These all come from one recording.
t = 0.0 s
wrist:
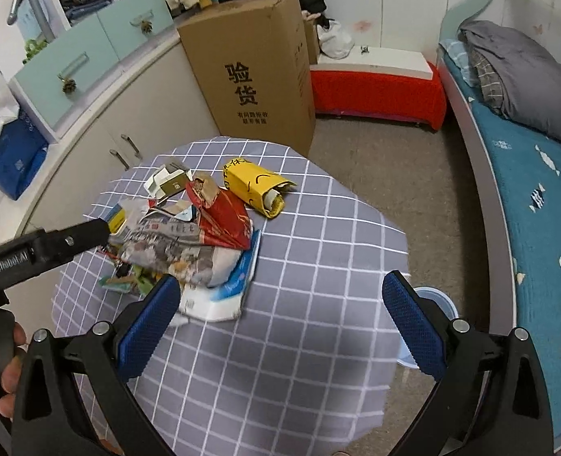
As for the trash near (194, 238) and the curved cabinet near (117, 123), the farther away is the curved cabinet.
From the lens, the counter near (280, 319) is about 26.8 centimetres away.
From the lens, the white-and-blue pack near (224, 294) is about 26.8 centimetres away.
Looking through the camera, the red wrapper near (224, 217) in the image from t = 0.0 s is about 24.8 centimetres away.
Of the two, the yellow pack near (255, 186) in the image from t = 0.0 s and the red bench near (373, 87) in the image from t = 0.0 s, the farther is the red bench.
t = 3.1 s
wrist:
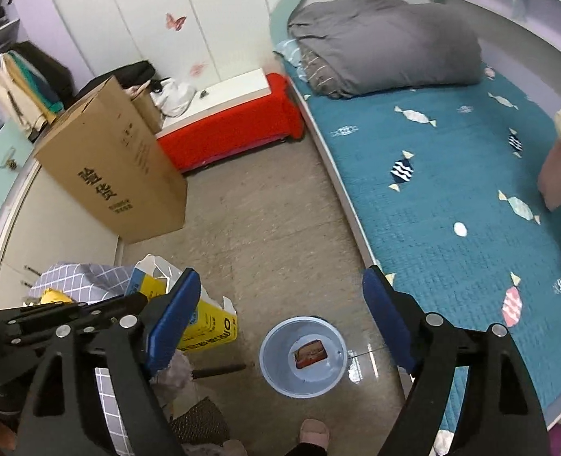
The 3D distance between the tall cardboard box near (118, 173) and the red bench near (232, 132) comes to 64.1 centimetres.
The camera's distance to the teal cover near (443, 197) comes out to 57.9 centimetres.
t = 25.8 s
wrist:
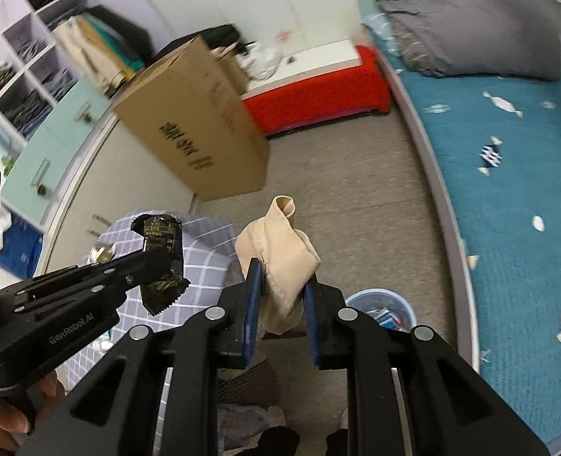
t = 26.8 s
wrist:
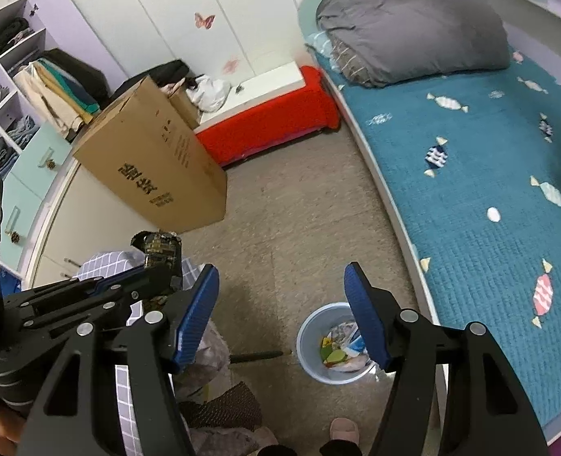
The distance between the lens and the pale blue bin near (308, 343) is 73.7 centimetres.
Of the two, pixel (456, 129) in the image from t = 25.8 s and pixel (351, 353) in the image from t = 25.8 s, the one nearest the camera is pixel (351, 353) in the image from t = 25.8 s.
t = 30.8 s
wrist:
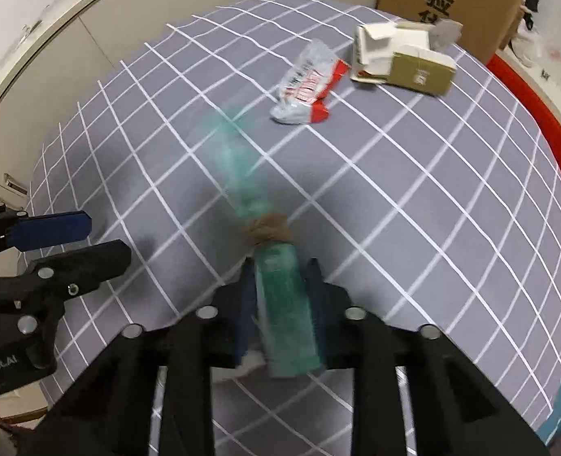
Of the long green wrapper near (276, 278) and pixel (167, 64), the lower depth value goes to the long green wrapper near (276, 278).
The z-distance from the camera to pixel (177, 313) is 12.9 centimetres.
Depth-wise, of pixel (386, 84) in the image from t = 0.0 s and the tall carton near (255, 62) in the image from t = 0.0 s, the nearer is the tall carton near (255, 62) in the image from t = 0.0 s.
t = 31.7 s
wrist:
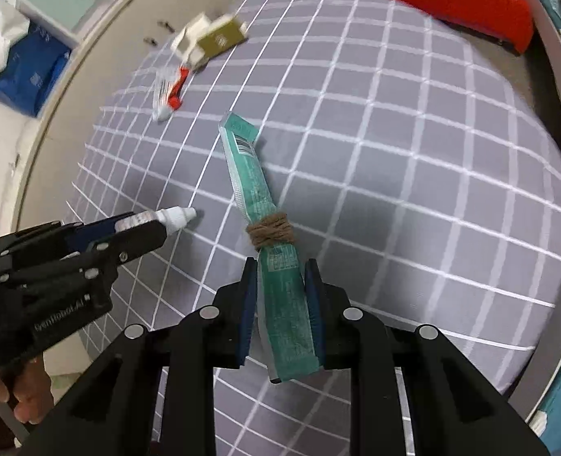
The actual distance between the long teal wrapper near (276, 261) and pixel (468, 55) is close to 22.4 centimetres.
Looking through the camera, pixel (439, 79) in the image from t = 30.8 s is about 12.5 centimetres away.
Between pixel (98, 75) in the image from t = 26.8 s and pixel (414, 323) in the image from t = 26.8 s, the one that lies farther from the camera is pixel (98, 75) in the image from t = 26.8 s.
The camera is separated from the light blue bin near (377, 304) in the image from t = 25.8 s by 73.8 centimetres.
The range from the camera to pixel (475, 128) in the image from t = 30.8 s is 13.8 centimetres.
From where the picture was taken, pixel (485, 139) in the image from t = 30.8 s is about 13.5 centimetres away.
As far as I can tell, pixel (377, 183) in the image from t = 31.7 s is 14.7 centimetres from the camera.
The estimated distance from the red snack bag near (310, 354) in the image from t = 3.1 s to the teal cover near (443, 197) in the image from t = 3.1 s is 64.7 centimetres.
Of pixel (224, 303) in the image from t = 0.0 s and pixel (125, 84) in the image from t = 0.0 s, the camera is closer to pixel (224, 303) in the image from t = 0.0 s.
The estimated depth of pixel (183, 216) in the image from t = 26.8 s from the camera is 134.0 centimetres.
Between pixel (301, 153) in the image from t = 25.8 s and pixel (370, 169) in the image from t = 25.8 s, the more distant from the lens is pixel (301, 153) in the image from t = 25.8 s.
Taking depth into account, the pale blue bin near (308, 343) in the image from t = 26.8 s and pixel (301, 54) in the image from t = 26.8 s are 152.5 centimetres apart.
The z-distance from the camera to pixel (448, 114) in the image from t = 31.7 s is 13.2 centimetres.
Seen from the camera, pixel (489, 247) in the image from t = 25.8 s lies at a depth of 42.6 centimetres.
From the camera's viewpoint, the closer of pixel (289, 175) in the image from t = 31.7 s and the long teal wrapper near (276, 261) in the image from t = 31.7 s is the long teal wrapper near (276, 261) in the image from t = 31.7 s.
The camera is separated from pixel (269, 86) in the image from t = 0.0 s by 91.2 centimetres.
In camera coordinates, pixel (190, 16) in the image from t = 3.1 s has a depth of 93.3 centimetres.
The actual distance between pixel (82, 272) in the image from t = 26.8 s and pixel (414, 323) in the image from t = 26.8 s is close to 74.8 centimetres.
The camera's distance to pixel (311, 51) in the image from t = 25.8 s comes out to 120.8 centimetres.
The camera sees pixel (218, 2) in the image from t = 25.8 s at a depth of 95.8 centimetres.
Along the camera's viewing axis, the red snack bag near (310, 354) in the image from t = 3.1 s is 78.0 centimetres out.
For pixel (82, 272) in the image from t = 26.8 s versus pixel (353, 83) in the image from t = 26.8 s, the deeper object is pixel (353, 83) in the image from t = 26.8 s.
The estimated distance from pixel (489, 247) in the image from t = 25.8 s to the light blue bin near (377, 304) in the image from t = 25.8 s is 40.1 centimetres.
